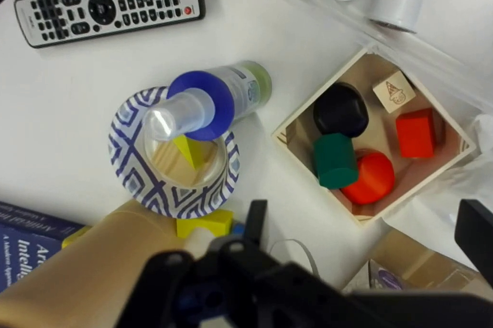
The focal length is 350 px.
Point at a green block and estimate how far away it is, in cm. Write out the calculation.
Position in the image: (335, 160)
Edges: (331, 134), (338, 188)
Span in the image = √((338 − 331)² + (188 − 134)²) = 54 px
True span ≈ 5.2 cm
Depth = focal length × true span ÷ span in the image = 350 × 5.2 ÷ 54 = 33.7 cm
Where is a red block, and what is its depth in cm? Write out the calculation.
Position in the image: (414, 133)
Edges: (414, 111), (417, 158)
Span in the image = √((417 − 414)² + (158 − 111)²) = 47 px
True span ≈ 4.7 cm
Depth = focal length × true span ÷ span in the image = 350 × 4.7 ÷ 47 = 35.0 cm
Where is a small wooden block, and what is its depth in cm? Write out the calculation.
Position in the image: (394, 92)
Edges: (379, 101), (408, 83)
Span in the image = √((408 − 379)² + (101 − 83)²) = 34 px
True span ≈ 3.2 cm
Depth = focal length × true span ÷ span in the image = 350 × 3.2 ÷ 34 = 32.9 cm
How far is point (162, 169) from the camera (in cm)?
41.1
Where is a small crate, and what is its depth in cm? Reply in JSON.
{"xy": [381, 130], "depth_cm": 36.9}
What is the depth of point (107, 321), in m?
0.290
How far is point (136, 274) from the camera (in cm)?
33.6
